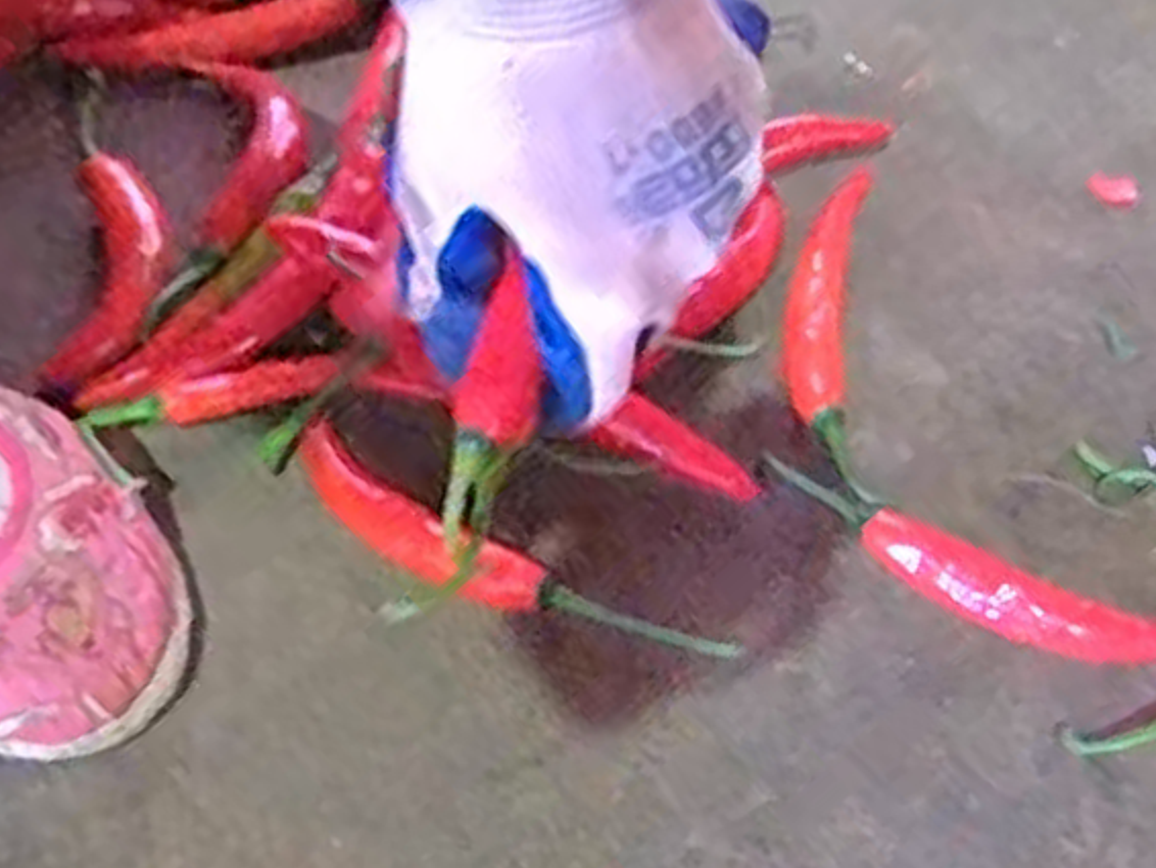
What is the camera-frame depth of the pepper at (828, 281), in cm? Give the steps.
Edge pixels: (842, 180), (812, 424)
Physical size across the view ≈ 8.2 cm
Size in the image = √((842 - 812)² + (424 - 180)²) = 246 px
Focal length ≈ 1400 px
Depth = focal length · physical size / size in the image = 1400 · 8.2 / 246 = 46.7 cm
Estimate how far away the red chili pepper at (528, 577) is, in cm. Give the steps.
Edge pixels: (307, 430), (716, 659)
Physical size across the view ≈ 14.0 cm
Size in the image = √((716 - 307)² + (659 - 430)²) = 469 px
Depth = focal length · physical size / size in the image = 1400 · 14.0 / 469 = 41.8 cm
